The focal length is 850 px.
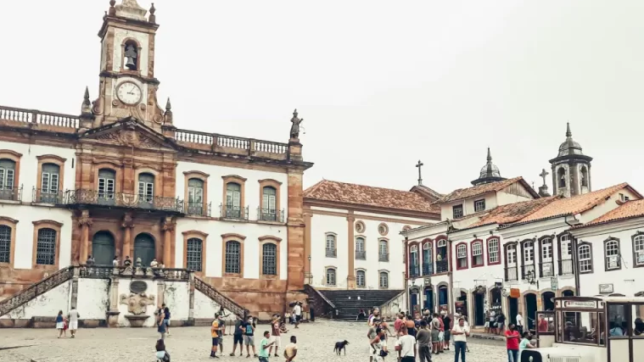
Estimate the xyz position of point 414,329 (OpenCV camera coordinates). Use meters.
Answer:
(2.11, 3.39, 19.46)

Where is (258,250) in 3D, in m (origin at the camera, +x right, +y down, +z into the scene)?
(-3.67, 4.01, 49.03)

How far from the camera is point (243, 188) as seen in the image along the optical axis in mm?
49103

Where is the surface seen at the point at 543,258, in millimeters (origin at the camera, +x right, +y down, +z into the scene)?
(10032, 3534, 38548)

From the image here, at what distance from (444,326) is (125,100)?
24979mm

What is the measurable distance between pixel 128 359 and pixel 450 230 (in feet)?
78.9

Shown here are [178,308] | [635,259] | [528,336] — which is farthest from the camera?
[178,308]

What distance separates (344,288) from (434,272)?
43.2 feet

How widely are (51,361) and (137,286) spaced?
671 inches

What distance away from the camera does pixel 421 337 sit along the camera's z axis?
20.2m

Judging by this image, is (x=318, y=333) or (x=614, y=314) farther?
(x=318, y=333)

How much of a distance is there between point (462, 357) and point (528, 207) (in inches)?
859

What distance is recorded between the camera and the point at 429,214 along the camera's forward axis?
63.4 meters

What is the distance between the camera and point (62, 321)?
105 feet

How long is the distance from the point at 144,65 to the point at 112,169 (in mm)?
6504

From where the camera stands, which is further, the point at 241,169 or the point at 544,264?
the point at 241,169

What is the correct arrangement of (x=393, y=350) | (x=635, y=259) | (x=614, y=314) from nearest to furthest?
(x=614, y=314)
(x=393, y=350)
(x=635, y=259)

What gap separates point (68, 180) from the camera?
44.2m

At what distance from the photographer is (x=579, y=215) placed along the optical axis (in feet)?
121

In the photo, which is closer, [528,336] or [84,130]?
[528,336]

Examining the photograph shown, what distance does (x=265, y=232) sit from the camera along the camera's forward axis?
49.4 metres

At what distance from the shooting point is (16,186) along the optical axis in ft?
140

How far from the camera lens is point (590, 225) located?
36015 mm
